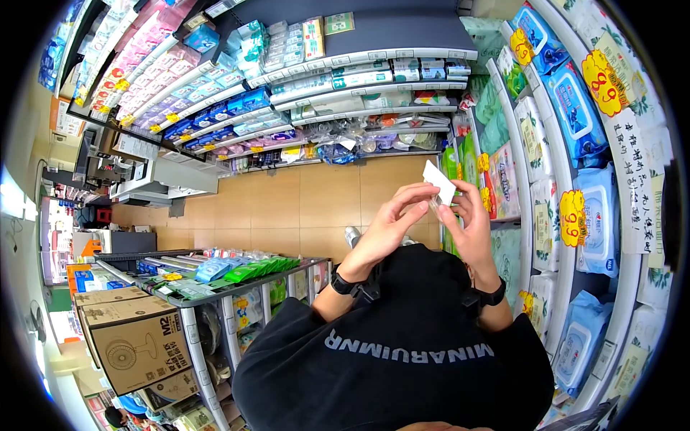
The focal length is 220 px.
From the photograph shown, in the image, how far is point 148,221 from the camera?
219.7 cm

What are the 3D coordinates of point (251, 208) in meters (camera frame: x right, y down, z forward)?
(-0.794, -0.055, 1.875)

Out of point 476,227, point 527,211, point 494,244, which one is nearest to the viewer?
point 476,227

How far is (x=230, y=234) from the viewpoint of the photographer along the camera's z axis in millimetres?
1930

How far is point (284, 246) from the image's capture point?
176.9 centimetres

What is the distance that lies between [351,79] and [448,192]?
704 mm

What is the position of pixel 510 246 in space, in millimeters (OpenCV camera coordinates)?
(522, 97, 532)

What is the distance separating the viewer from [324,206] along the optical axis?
1.700 metres

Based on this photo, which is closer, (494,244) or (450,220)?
(450,220)

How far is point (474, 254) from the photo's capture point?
29.7 cm

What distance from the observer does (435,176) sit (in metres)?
0.363

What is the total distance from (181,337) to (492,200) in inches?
43.56

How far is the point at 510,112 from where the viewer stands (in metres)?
0.432

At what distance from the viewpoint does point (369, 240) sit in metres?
0.333

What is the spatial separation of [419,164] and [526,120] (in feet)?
3.980

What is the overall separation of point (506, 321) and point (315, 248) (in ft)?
4.931

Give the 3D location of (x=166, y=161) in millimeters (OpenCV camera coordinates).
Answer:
(-1486, -456, 1421)

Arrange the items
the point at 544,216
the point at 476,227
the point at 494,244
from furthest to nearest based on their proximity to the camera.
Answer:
the point at 494,244 > the point at 544,216 > the point at 476,227

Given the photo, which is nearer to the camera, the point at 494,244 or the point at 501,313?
the point at 501,313

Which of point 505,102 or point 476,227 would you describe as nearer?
point 476,227

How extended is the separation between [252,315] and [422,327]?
27.81 inches

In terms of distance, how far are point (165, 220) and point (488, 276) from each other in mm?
3204

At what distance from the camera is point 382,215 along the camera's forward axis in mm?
334
